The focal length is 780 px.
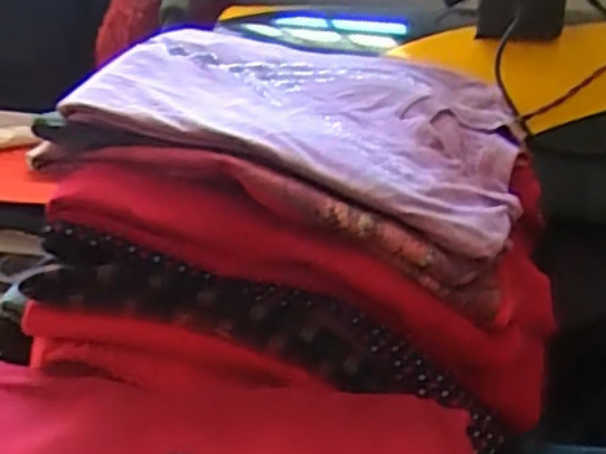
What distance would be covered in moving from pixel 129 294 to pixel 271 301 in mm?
79

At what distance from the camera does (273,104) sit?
532 mm

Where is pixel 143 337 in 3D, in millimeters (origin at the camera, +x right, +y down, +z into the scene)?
(-88, 61, 429)

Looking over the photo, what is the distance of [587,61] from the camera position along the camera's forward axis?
780mm

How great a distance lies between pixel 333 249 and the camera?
420mm

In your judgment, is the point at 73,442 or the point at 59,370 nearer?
the point at 73,442

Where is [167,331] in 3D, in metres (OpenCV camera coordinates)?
(-0.075, 0.058, 0.428)

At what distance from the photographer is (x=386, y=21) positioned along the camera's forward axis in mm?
882

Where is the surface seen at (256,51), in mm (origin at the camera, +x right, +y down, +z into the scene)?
(-36, -139, 613)

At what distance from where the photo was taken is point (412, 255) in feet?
1.408

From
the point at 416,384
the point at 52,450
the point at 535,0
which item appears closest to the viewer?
the point at 52,450

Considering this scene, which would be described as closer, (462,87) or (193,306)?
(193,306)

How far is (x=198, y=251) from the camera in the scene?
423 millimetres

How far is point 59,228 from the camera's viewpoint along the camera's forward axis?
426 mm

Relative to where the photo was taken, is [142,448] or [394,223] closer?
[142,448]

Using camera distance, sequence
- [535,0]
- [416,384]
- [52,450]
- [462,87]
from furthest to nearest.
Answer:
[535,0] → [462,87] → [416,384] → [52,450]

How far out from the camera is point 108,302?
0.430m

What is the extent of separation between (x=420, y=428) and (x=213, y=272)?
136 mm

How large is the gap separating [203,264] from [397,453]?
0.464 feet

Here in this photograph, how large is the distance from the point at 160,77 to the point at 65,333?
7.45 inches

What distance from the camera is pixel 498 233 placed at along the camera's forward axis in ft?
1.480

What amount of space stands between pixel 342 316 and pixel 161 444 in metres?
0.115

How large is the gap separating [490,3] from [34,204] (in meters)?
0.521
